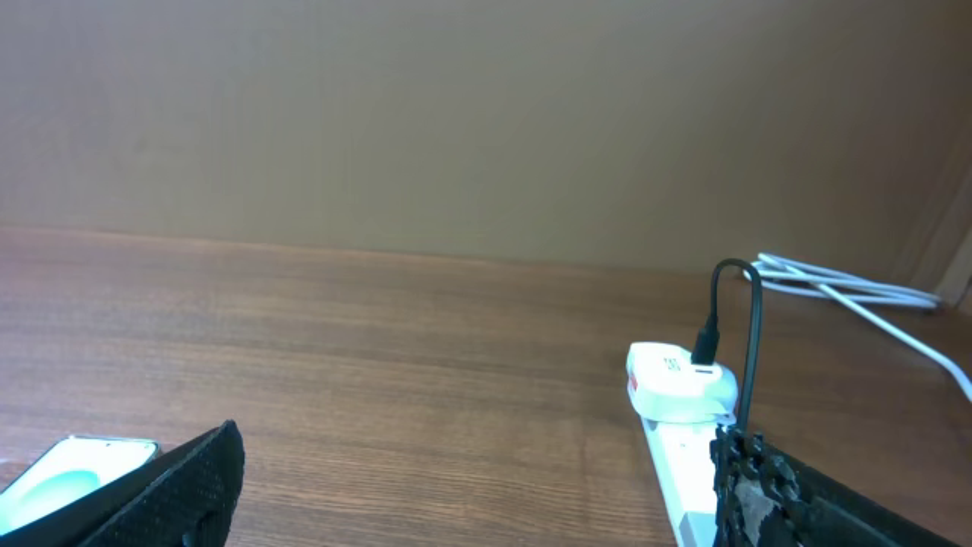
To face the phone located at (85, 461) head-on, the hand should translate 25.0 centimeters left and 16.4 centimeters down.
